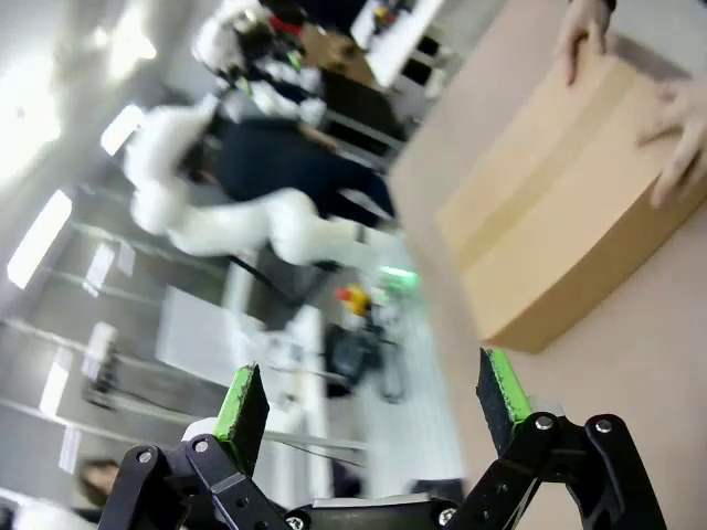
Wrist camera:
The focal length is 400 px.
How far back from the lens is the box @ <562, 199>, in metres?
Close to 0.402 m.

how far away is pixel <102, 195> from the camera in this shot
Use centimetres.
The depth is 380.1 cm.

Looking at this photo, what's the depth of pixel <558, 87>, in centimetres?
It's roughly 43.4 cm from the lens.

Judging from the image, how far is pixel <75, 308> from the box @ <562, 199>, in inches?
It's about 141.6 in.

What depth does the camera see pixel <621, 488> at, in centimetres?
Pixel <621, 488> sits about 6.6 cm away.

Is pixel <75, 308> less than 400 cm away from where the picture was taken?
Yes

